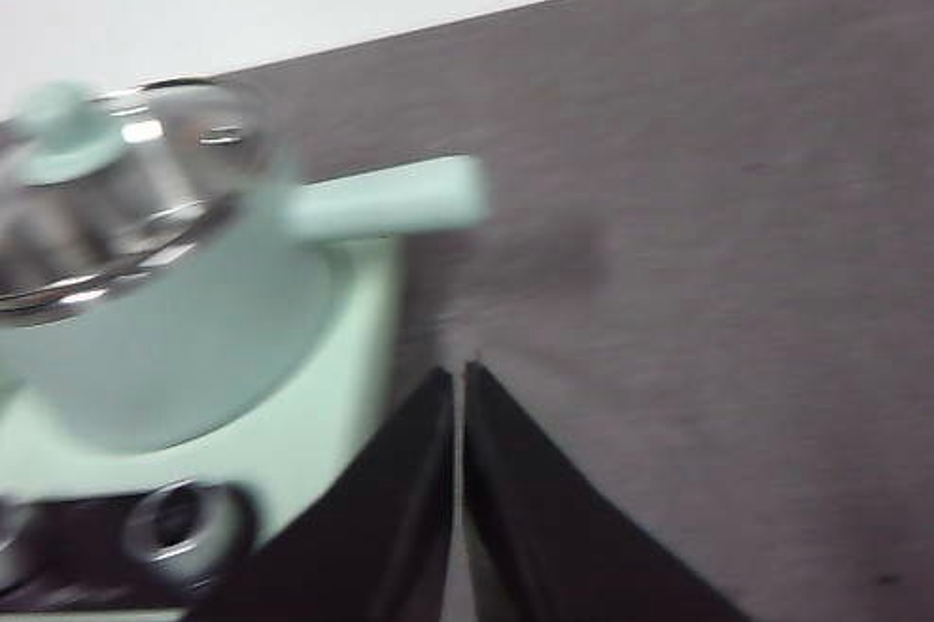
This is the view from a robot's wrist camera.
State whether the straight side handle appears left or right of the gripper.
left

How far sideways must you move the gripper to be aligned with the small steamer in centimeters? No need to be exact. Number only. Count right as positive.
-11

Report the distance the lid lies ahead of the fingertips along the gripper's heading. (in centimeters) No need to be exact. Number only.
23

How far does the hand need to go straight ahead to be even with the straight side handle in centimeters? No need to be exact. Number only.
22

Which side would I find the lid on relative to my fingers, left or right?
left

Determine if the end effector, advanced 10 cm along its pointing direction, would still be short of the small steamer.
Yep

